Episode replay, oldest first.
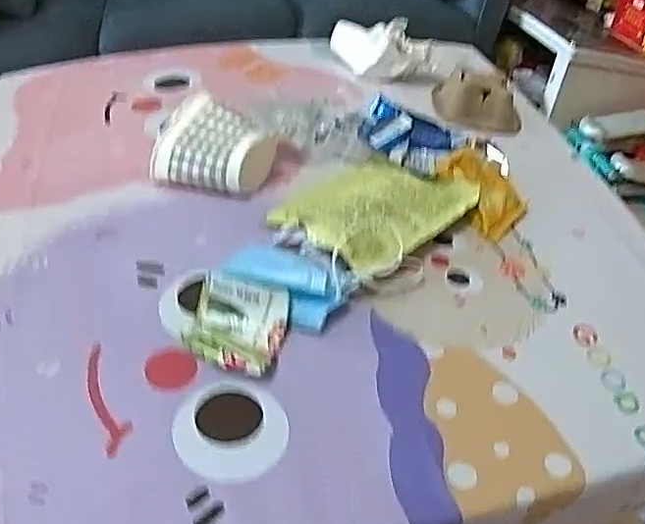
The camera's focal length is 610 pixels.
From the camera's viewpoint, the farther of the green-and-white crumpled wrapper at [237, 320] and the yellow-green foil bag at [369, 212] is the yellow-green foil bag.
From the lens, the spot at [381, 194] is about 49.0cm away.
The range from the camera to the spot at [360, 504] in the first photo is 31.4cm.
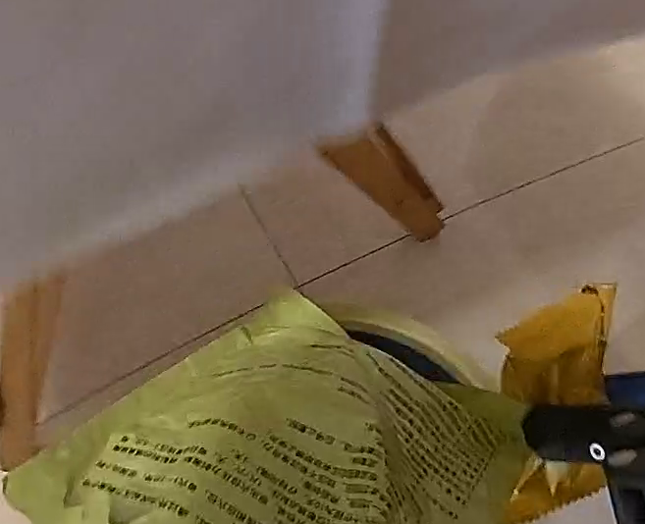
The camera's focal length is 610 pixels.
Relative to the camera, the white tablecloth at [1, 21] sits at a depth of 6.4cm.
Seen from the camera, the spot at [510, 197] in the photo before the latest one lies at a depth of 53.3cm.
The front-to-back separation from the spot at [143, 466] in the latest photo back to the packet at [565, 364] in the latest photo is 7.2cm.
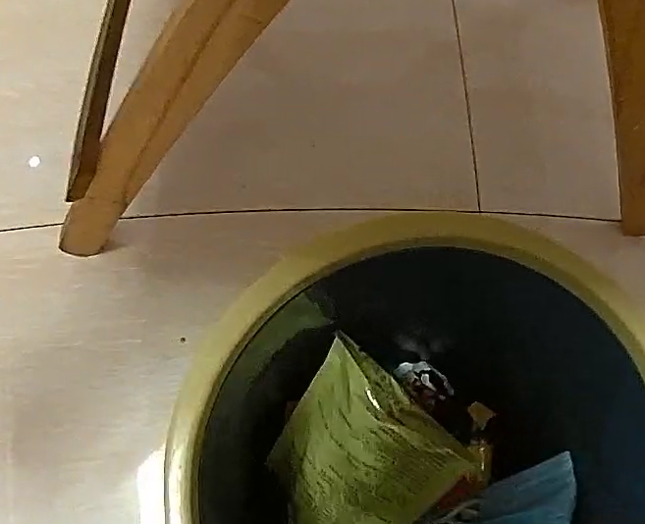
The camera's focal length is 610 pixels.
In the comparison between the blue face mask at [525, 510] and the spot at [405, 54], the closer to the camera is the blue face mask at [525, 510].
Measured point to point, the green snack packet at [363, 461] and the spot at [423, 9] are 48.8cm apart.
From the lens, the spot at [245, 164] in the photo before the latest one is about 11.9cm away.
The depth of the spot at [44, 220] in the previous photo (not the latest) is 9.9cm.
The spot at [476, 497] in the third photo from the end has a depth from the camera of 32.2cm.
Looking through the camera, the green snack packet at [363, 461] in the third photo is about 36.5cm away.
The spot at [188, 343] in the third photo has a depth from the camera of 50.3cm.
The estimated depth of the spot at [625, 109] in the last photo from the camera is 31.6cm.
